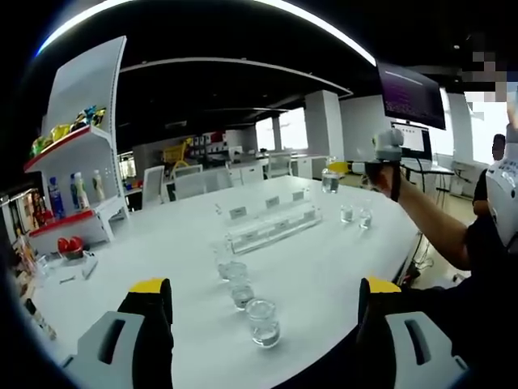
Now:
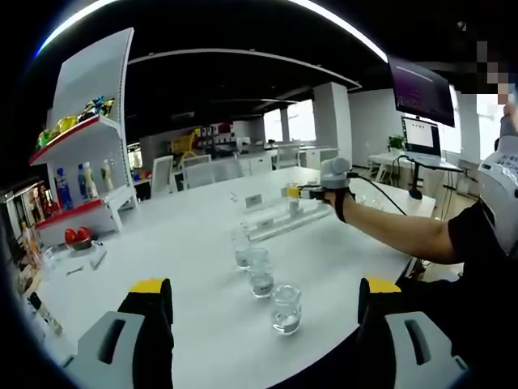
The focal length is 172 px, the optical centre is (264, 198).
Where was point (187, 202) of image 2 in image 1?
[176, 213]
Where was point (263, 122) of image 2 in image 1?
[255, 131]
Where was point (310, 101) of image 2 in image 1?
[301, 109]
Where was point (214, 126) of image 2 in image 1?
[206, 136]
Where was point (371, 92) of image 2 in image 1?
[362, 99]
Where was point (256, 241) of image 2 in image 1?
[241, 254]
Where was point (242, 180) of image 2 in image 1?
[231, 190]
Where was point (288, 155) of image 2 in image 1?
[279, 163]
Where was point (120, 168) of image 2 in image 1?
[111, 179]
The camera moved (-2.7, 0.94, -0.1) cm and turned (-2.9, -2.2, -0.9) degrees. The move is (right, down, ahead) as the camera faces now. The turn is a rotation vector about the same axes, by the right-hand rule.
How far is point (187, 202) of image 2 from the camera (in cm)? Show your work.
Same point in image 1: (176, 213)
Lens distortion: too large to triangulate
Depth ≈ 86.2 cm
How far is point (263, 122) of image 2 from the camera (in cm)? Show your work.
Same point in image 1: (255, 131)
Lens distortion: small
Without the rotation = (255, 131) rotated by (2.9, 2.2, 0.9) degrees = (263, 121)
Disparity in y = 121 - 122 = -1 px, too small to triangulate
Depth ≈ 579.8 cm
